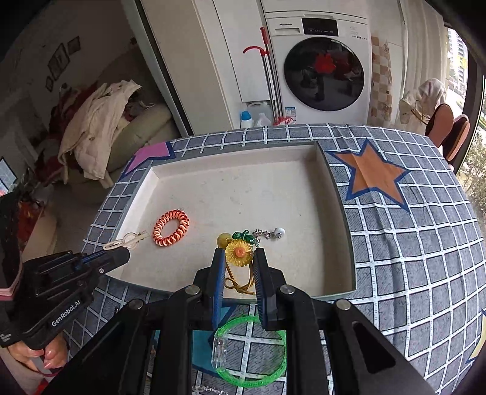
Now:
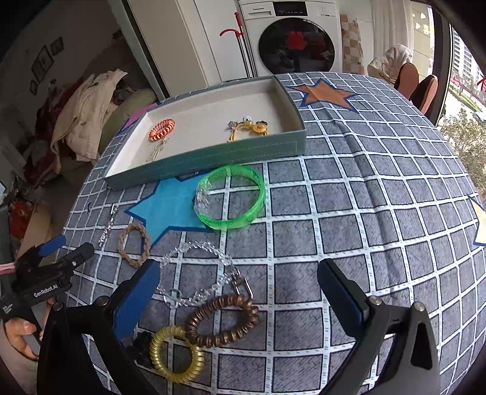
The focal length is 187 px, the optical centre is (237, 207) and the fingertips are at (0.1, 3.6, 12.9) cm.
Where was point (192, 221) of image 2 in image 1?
[208, 364]
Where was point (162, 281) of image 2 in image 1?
out of view
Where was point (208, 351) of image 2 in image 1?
out of view
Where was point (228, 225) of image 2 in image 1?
[247, 385]
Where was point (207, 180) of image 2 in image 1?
[226, 330]
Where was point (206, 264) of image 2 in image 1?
out of view
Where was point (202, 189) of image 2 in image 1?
[221, 341]
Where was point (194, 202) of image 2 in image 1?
[212, 351]
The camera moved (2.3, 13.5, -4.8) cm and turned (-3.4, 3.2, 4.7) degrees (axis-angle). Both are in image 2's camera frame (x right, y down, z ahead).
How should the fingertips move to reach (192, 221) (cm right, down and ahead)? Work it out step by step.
Match in image 1: (208, 364)
Lens distortion: too large to triangulate
Depth ≈ 19.1 cm
Right of the camera = (x − centre x) × depth / focal length = (192 − 237) × 19.1 / 187 = -4.6 cm
Down from the camera = (y − centre y) × depth / focal length = (221 − 207) × 19.1 / 187 = 1.4 cm
From the fingertips = (right, down, depth) − fingertips = (-4.6, 1.4, 19.1) − (0.1, 3.6, 12.9) = (-4.7, -2.2, 6.2) cm
Between the fingers? no
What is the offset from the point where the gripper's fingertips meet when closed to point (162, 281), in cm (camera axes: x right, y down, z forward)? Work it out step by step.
Match in image 1: out of view, so can't triangulate
Depth ≈ 16.1 cm
Right of the camera ≈ -7.3 cm
Down from the camera ≈ 7.1 cm
From the fingertips = (right, down, depth) − fingertips = (-7.3, 7.1, 16.1) − (0.1, 3.6, 12.9) = (-7.4, 3.5, 3.2) cm
Between the fingers? no
